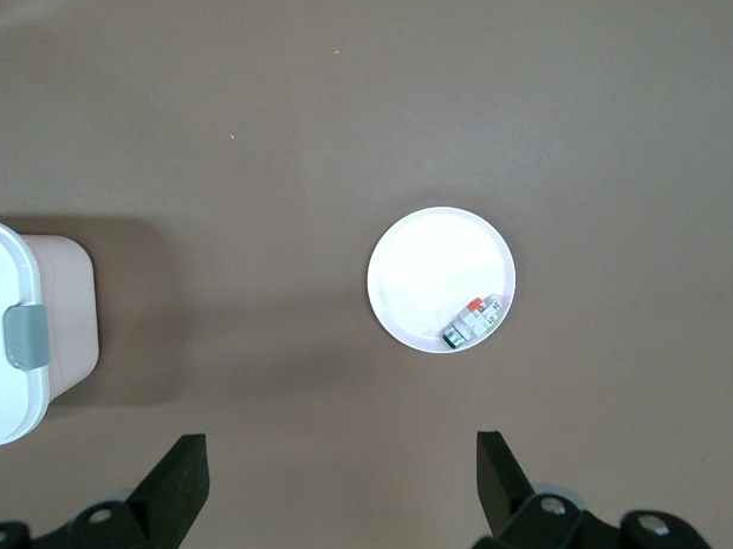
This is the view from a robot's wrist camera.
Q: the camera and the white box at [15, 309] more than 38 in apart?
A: no
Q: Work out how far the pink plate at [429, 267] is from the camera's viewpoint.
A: Looks like 58.6 cm.
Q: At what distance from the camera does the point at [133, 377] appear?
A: Depth: 62.3 cm.
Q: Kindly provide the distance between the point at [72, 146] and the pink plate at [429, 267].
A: Just about 48.6 cm.
